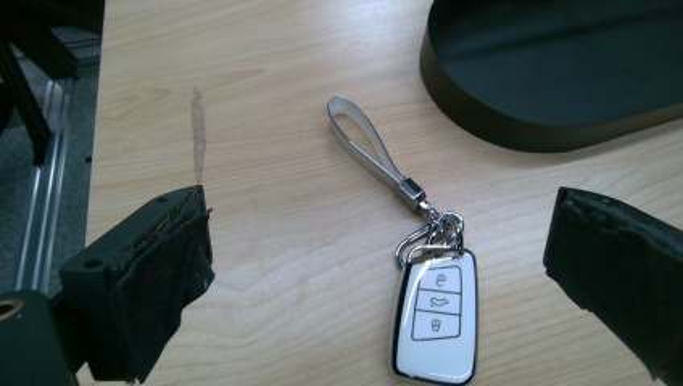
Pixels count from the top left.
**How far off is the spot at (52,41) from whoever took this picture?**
106.9 centimetres

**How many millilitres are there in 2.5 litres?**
2,500 millilitres

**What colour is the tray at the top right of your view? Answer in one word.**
Black

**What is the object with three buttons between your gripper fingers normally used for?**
Locking and unlocking a car

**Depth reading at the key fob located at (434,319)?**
16.9 centimetres

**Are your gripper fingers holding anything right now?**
No, they are open and empty.

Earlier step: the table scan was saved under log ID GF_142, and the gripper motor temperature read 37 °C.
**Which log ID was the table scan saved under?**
GF_142

